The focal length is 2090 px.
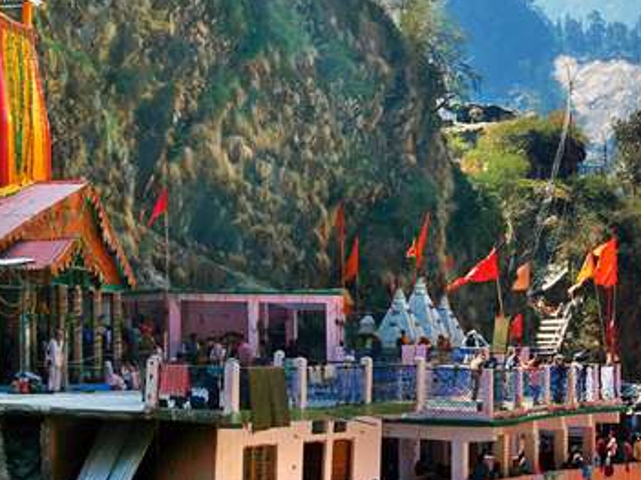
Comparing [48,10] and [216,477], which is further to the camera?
[48,10]

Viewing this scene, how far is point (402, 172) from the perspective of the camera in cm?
5980

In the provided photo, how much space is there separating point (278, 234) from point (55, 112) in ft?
29.6

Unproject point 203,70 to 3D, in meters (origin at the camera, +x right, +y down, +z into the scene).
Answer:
(-2.90, -4.22, 51.91)

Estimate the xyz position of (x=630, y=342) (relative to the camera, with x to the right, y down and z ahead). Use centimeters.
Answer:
(1067, 352, 7150)

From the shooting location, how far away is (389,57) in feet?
204

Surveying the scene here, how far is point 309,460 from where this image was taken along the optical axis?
32724 mm

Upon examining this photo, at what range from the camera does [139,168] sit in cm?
4900

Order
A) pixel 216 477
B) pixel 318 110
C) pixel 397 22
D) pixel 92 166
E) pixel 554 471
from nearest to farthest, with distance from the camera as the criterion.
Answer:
pixel 216 477
pixel 554 471
pixel 92 166
pixel 318 110
pixel 397 22

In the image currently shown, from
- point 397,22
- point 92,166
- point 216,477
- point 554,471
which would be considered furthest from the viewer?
point 397,22

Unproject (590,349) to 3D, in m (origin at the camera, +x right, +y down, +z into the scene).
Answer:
(8.40, 3.41, 64.70)

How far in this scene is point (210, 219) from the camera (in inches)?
1997

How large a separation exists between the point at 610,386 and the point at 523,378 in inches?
223

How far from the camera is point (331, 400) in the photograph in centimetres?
3196

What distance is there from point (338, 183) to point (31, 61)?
18.0 m

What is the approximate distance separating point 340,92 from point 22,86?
2027 centimetres

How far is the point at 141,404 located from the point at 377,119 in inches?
1187

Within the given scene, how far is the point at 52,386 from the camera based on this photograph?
111 feet

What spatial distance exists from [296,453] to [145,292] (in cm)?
974

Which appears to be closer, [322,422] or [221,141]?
[322,422]

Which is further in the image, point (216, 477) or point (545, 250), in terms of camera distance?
point (545, 250)

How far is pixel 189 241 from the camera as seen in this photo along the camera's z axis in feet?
163

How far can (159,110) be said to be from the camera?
50.1 m
